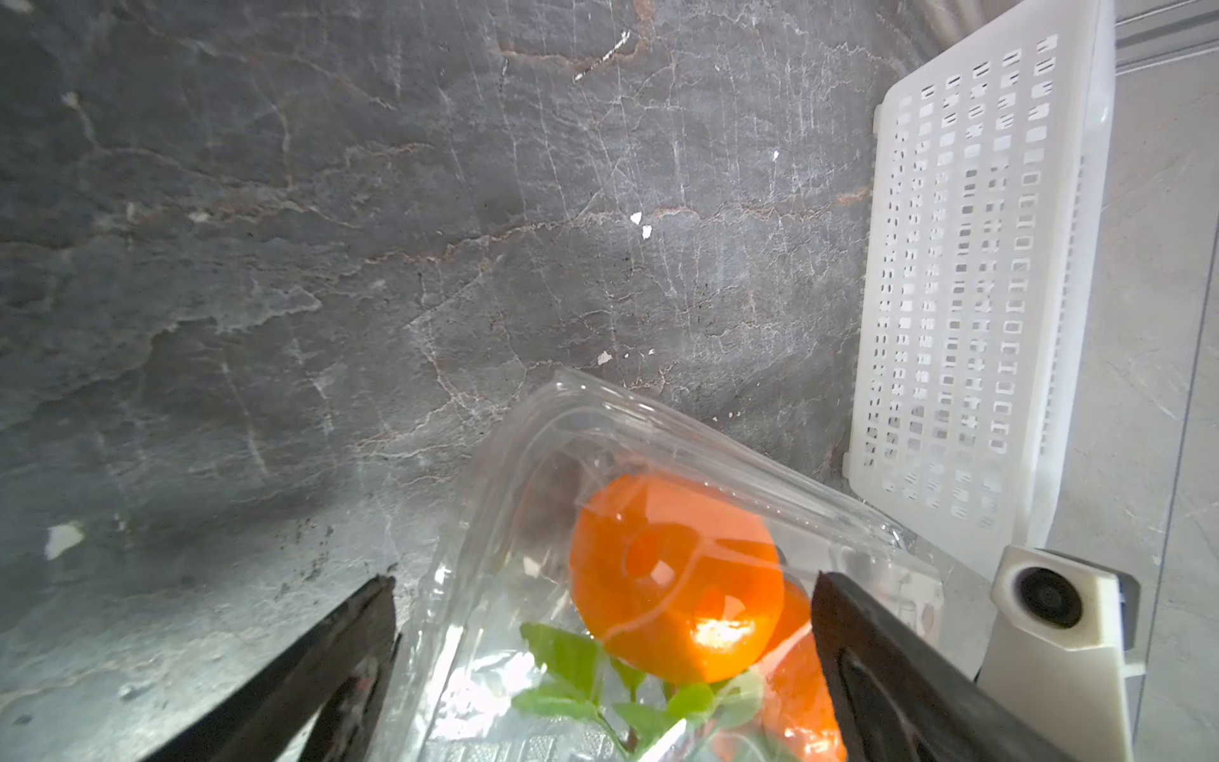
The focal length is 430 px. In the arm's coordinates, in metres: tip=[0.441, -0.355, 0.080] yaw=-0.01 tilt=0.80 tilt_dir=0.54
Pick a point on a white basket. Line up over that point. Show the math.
White basket: at (992, 125)
Going straight down, the gripper lands at: (488, 518)
Gap right in the image ≈ 0.263 m
Gap up in the image ≈ 0.160 m
Image right, in the arm's axes = (cos(yaw), sin(yaw)) = (cos(-0.01), sin(-0.01)) = (1.000, -0.010)
Image up, in the arm's axes = (-sin(yaw), cos(yaw)) = (0.010, 1.000)
Move = gap right · image right + gap up · image up = 0.263 · (1.000, -0.010) + 0.160 · (0.010, 1.000) = (0.265, 0.157) m
Target = tip + move = (0.441, -0.355) + (0.265, 0.157) = (0.706, -0.198) m
Distance to move = √(0.265² + 0.157²) = 0.308 m
Lined up before moving (within 0.02 m)? 0.308 ≥ 0.02, so no
